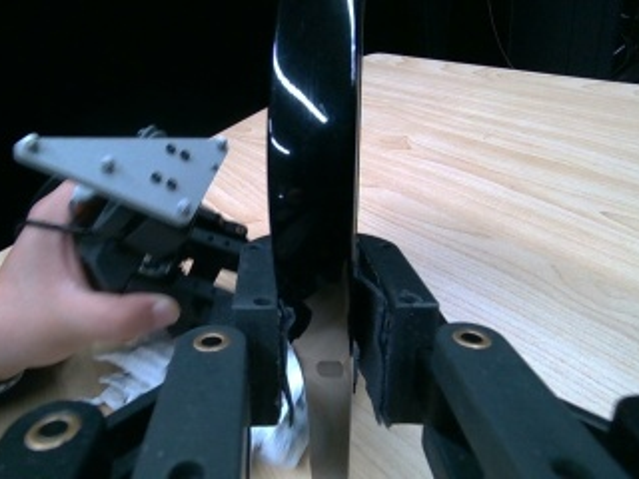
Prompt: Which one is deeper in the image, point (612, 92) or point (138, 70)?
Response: point (138, 70)

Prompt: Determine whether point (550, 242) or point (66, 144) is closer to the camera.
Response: point (66, 144)

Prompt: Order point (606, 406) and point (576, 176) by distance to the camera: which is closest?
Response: point (606, 406)

